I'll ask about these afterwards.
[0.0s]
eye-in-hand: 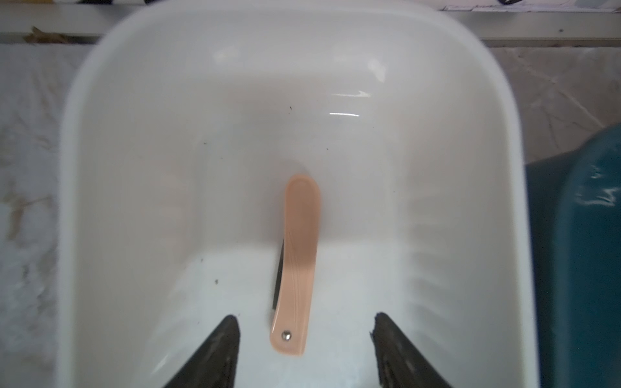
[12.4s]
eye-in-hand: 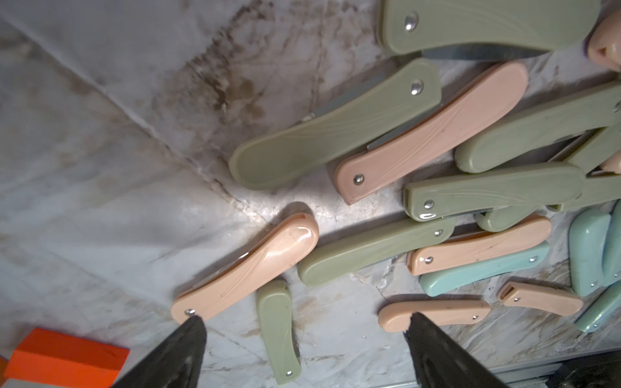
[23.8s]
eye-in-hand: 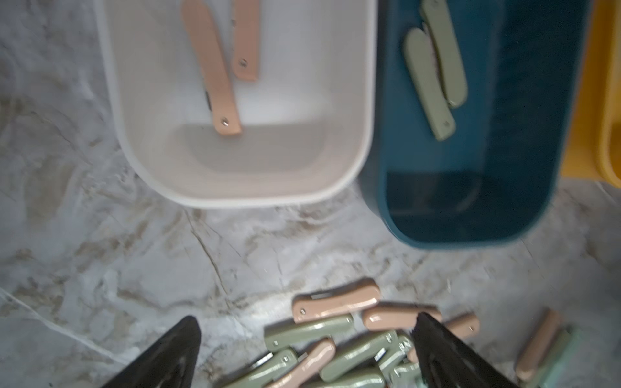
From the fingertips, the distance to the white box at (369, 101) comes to 13.3 centimeters.
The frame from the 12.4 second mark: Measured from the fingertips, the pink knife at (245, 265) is 4.4 centimeters away.
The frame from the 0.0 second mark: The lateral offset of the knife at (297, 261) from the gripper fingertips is 0.5 centimeters to the left.
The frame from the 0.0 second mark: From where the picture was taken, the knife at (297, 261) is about 12.5 centimeters away.
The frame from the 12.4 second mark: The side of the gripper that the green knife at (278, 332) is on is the left.
